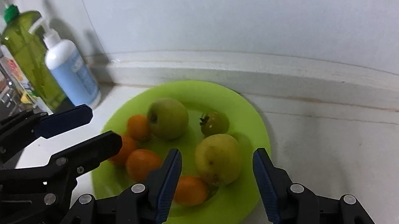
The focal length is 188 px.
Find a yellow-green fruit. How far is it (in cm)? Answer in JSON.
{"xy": [218, 159], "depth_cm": 15.5}
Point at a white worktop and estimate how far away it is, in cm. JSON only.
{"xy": [351, 151], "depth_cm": 18.9}
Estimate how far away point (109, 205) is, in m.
0.067
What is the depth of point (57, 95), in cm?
25.1
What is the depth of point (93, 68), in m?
0.309
